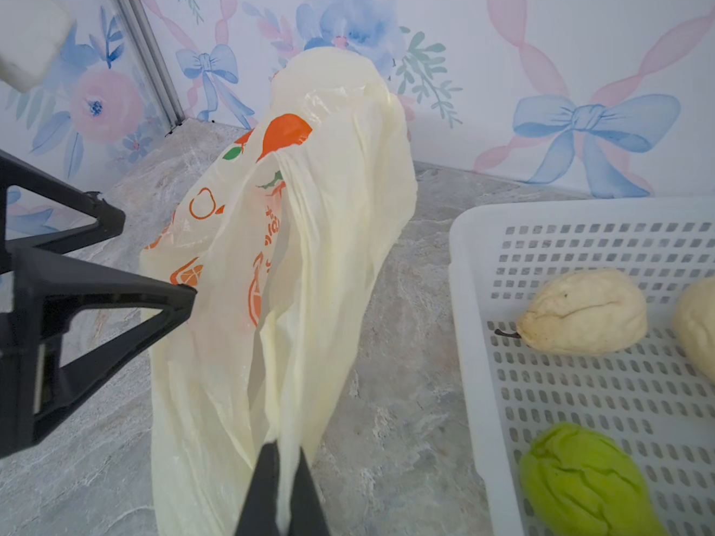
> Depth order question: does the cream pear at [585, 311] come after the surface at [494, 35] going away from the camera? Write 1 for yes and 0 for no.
0
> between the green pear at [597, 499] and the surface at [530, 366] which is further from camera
surface at [530, 366]
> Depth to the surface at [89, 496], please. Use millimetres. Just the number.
296
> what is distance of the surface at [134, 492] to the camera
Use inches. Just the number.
11.8
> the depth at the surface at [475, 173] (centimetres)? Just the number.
55.5
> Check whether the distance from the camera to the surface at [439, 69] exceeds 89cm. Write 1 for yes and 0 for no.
0
